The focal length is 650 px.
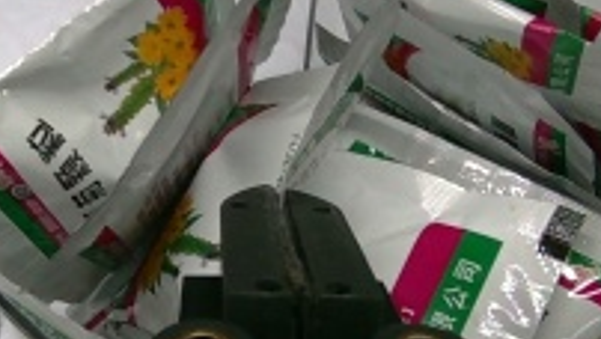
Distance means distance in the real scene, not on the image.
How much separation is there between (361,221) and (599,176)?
0.200 feet

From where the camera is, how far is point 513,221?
116mm

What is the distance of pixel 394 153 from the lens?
138 millimetres

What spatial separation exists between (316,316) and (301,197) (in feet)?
0.127

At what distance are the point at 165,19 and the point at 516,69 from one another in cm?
8.6

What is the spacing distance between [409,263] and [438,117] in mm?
39

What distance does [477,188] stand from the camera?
127 mm

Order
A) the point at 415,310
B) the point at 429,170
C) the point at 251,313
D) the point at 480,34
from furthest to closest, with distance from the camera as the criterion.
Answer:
the point at 480,34
the point at 429,170
the point at 415,310
the point at 251,313

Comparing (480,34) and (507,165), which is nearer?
(507,165)

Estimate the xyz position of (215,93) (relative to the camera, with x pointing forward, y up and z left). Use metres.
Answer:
(0.130, 0.015, 0.017)

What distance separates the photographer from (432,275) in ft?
0.377

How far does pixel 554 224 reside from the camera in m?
0.114

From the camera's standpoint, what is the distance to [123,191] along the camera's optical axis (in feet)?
0.350

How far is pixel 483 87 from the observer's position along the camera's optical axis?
15.7cm

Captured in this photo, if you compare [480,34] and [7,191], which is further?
[480,34]

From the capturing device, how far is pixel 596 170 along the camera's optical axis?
15.1cm

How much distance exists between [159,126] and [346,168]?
3.9cm

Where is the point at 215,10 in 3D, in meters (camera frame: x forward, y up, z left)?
(0.134, 0.032, 0.018)

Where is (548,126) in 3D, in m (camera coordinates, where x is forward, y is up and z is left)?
(0.148, 0.009, -0.053)

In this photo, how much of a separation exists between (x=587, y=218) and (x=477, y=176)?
20 mm

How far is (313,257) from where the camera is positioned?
0.089m

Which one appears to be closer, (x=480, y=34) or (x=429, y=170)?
(x=429, y=170)

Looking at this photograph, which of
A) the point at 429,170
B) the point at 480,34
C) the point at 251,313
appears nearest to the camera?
the point at 251,313
